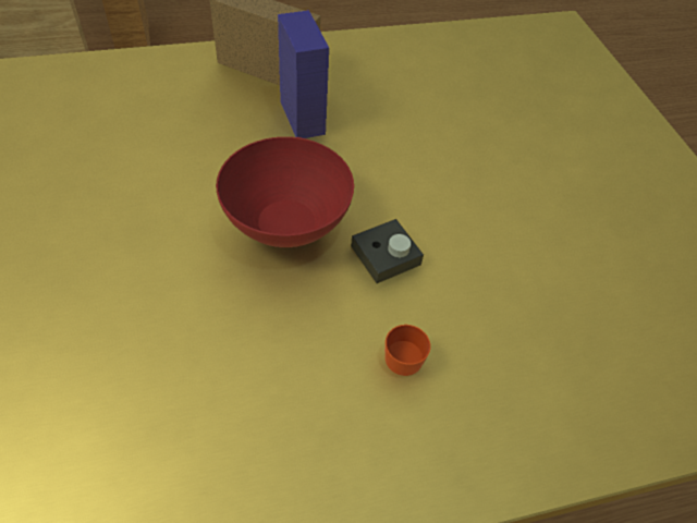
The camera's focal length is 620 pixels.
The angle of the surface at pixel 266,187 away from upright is 44°.
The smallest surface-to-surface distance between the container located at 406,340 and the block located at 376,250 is 3.1 inches.
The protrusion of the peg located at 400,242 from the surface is 0.5 inches.
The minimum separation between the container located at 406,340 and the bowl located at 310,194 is 5.3 inches.
